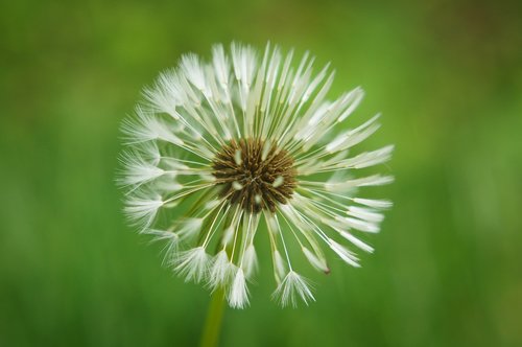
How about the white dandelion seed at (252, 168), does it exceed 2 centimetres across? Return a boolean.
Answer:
true
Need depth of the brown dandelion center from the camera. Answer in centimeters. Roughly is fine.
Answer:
13 centimetres
